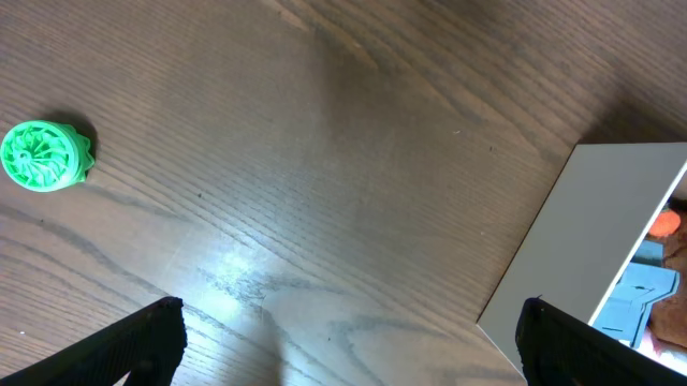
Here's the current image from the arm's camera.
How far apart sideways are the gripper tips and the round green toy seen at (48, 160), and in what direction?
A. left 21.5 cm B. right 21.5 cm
A. left 21.5 cm
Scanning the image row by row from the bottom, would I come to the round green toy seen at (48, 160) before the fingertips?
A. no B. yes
A. no
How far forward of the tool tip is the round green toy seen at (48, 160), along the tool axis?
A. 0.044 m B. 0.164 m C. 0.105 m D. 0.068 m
B. 0.164 m
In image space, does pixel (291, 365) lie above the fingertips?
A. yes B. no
B. no
